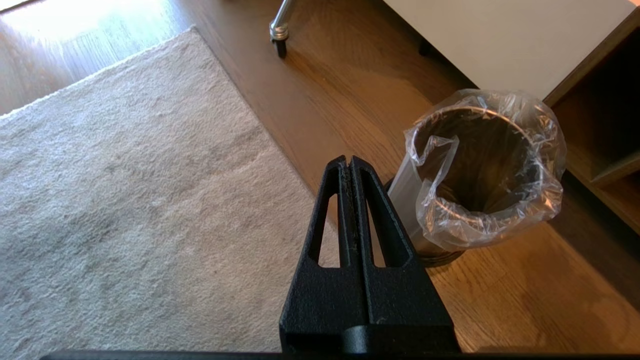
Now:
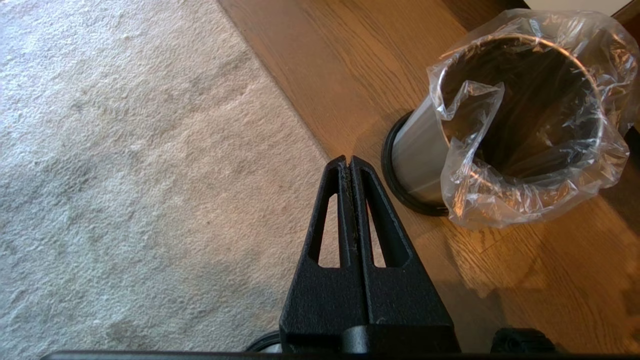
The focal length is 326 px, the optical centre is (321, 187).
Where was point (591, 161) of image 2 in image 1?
[535, 195]
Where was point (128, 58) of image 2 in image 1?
[159, 131]
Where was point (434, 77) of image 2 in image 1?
[409, 136]
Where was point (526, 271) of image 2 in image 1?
[515, 320]
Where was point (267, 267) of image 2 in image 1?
[268, 315]
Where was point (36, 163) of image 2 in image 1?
[65, 216]
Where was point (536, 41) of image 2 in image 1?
[483, 111]
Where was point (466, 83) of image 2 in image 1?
[431, 137]
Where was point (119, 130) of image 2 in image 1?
[144, 189]
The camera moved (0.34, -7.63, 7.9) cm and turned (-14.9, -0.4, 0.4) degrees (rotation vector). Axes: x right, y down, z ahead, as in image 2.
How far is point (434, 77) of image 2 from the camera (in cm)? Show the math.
In image 1: (409, 136)
Lens distortion: small
Without the rotation = (409, 136) rotated by (14.9, 0.4, -0.4) degrees = (418, 42)
Parallax in y = 42 - 77 = -35 px
Pixels from centre = 42 - 187 = -145 px
Depth = (focal length · move down - pixels from centre · move ahead) / parallax = (326 · (-7.63) - (-145) · 7.9) / (-35) = (-2487.38 - (-1145.5)) / (-35) = -1341.88 / (-35) = 38.3 cm
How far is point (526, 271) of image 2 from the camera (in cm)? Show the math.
In image 1: (515, 320)
Lens distortion: small
Without the rotation = (515, 320) rotated by (14.9, 0.4, -0.4) degrees = (506, 228)
Parallax in y = 228 - 271 = -43 px
Pixels from centre = 228 - 187 = 41 px
Depth = (focal length · move down - pixels from centre · move ahead) / parallax = (326 · (-7.63) - 41 · 7.9) / (-43) = (-2487.38 - 323.9) / (-43) = -2811.28 / (-43) = 65.4 cm
